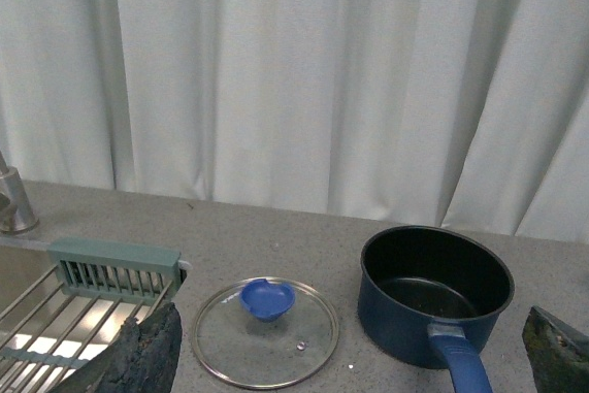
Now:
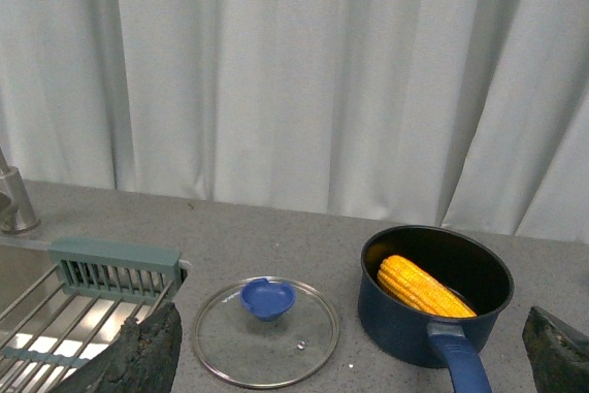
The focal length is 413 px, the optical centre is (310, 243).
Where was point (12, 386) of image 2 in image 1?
[11, 387]
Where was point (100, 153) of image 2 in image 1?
[99, 153]
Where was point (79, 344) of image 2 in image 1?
[79, 344]
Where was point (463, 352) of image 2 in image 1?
[464, 353]
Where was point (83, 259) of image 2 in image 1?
[82, 259]
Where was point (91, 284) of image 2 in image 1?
[90, 284]
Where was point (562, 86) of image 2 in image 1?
[562, 86]
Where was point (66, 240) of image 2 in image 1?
[65, 241]
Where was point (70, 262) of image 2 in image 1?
[69, 262]
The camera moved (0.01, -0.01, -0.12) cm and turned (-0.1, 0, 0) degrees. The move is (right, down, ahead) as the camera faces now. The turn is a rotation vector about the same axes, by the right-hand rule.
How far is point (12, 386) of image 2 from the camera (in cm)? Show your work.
Match in image 1: (11, 387)
Lens distortion: small
Corrected for the turn = (11, 387) rotated by (0.1, 0, 0) degrees = (11, 386)
Disparity in x = 11 - 12 = -1 px, too small to triangulate
Estimated depth ≈ 47.9 cm
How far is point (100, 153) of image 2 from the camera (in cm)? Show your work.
Match in image 1: (99, 153)
Lens distortion: small
Corrected for the turn = (99, 153) rotated by (0.1, 0, 0) degrees = (99, 152)
Disparity in x = 99 - 100 = -1 px, too small to triangulate
Estimated depth ≈ 71.8 cm
